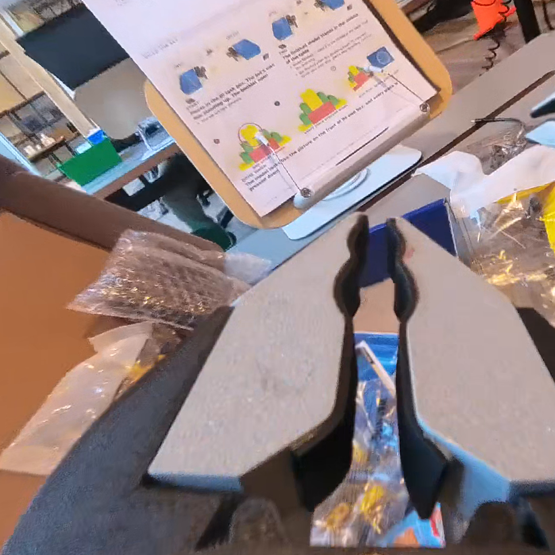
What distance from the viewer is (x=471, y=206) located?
0.368m

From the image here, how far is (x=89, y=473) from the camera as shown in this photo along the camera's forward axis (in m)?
0.073

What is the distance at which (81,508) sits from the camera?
0.069 meters

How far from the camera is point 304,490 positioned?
2.85 inches

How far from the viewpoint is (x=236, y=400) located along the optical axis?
79 millimetres

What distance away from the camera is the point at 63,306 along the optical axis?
0.427 m

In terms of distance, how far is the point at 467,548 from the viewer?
51 mm

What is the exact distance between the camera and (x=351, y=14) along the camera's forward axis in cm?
58.0

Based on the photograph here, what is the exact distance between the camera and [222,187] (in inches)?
21.89
